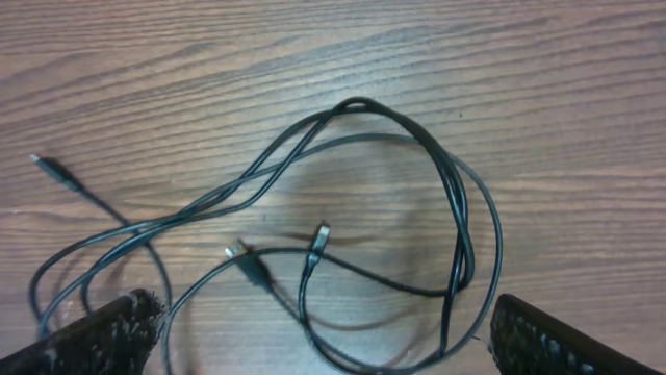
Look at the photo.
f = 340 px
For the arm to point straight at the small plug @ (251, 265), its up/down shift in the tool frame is 9.9 cm down.
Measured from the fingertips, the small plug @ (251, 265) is 18.9 cm away.
